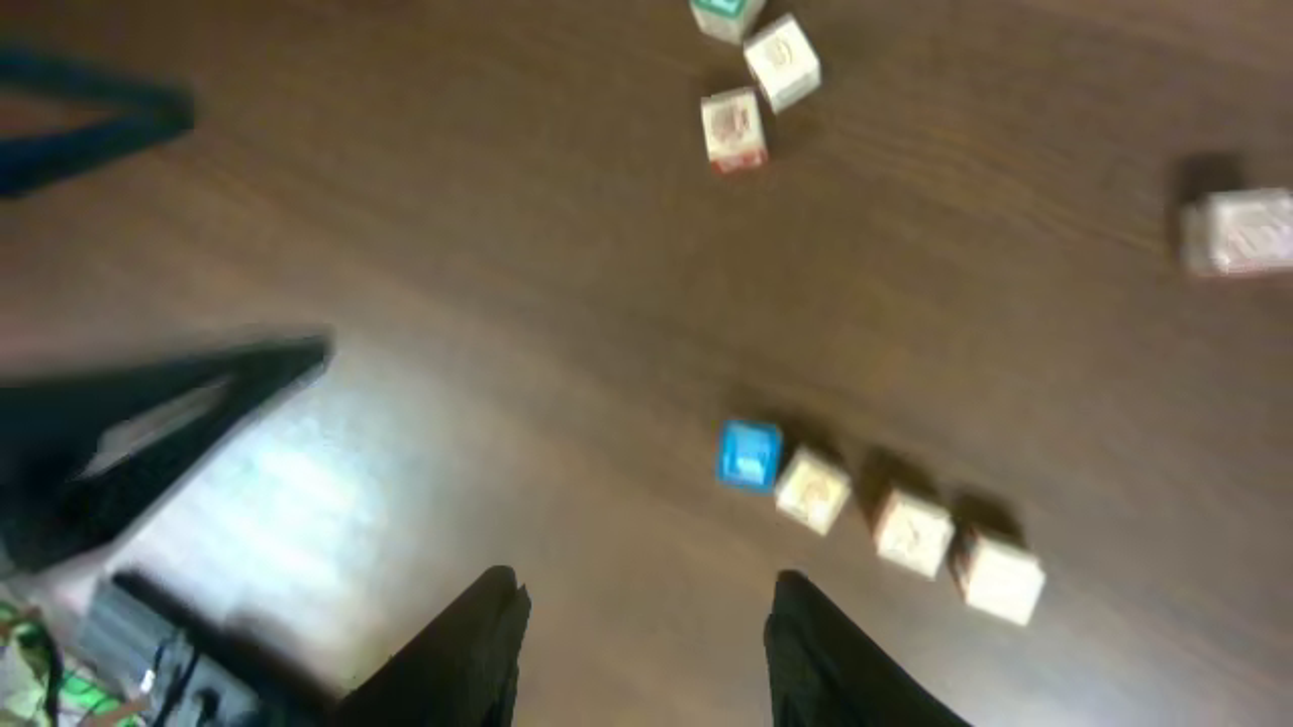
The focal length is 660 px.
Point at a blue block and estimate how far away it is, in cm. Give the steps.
Location: (752, 455)
Opposite edges: (745, 489), (754, 421)
Size in the image = √((754 - 745)² + (489 - 421)²) = 69 px
Actual size ≈ 3.7 cm
Distance from the camera = focal length × actual size / size in the image = 660 × 3.7 / 69 = 35.4 cm
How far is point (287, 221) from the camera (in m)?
0.480
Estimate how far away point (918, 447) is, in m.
0.364
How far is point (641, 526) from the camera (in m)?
0.408
